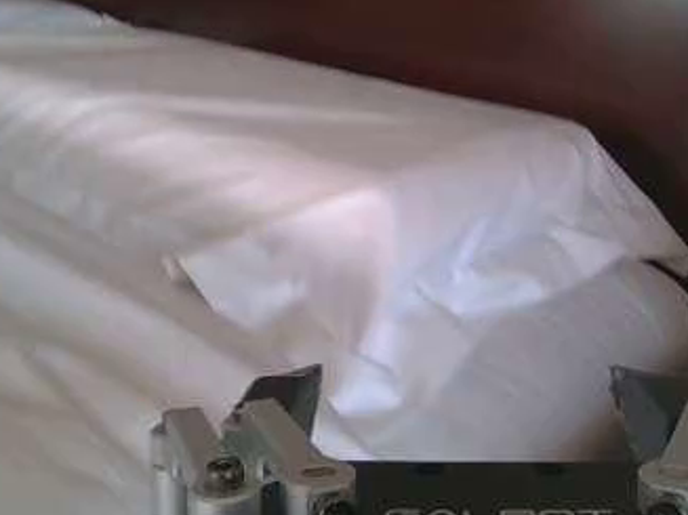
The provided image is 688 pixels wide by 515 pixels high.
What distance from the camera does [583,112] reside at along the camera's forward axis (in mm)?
889

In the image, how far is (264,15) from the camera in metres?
1.141

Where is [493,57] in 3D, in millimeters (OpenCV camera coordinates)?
(174, -233, 936)

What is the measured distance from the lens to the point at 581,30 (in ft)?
2.843

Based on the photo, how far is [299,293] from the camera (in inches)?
21.12

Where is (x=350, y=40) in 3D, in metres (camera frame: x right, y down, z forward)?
(0.009, -0.282, 1.057)

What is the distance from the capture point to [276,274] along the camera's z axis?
0.545 m

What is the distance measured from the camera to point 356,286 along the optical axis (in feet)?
1.725

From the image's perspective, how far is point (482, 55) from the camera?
0.944 m

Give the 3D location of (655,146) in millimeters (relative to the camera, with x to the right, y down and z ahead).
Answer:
(336, -120, 854)

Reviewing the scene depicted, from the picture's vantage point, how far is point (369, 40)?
103.8 centimetres

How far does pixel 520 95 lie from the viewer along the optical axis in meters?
0.928
